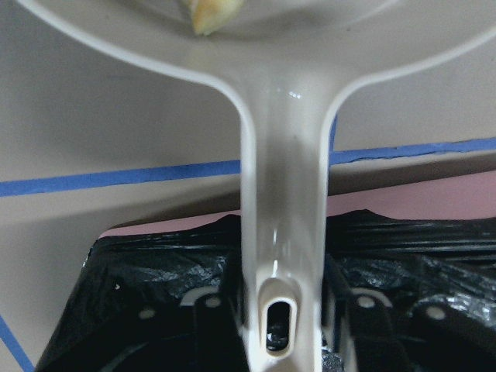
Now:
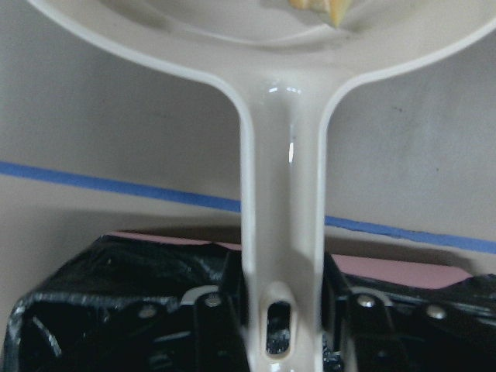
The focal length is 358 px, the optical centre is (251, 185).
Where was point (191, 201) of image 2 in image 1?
[191, 173]
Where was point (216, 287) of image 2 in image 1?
on the gripper
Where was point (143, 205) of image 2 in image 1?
[135, 192]
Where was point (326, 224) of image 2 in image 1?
[359, 159]
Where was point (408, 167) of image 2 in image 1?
[454, 66]
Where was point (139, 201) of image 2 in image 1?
[128, 190]
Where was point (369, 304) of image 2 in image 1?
on the gripper
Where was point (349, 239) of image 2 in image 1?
[387, 169]
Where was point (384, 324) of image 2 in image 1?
on the gripper
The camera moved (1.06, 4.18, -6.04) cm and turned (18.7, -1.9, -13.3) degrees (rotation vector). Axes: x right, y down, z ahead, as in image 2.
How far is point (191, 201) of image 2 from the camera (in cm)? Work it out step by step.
Same point in image 1: (191, 173)
Lens distortion: small
With the camera's turn undone = (191, 173) rotated by (-18.7, 1.9, 13.3) degrees = (192, 279)
Shift in y = 279 − 201 = 78 px
Pixels from centre = 279 − 185 = 94 px
Depth = (focal length × move down − pixels from centre × move ahead) ÷ shift = (358 × 4.18 − 94 × (-6.04)) ÷ 78 = (1496.44 − (-567.76)) ÷ 78 = 2064.2 ÷ 78 = 26.5 cm
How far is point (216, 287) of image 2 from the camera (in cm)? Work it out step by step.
Same point in image 1: it moves with the camera, so can't triangulate
Depth by eye ≈ 11.0 cm
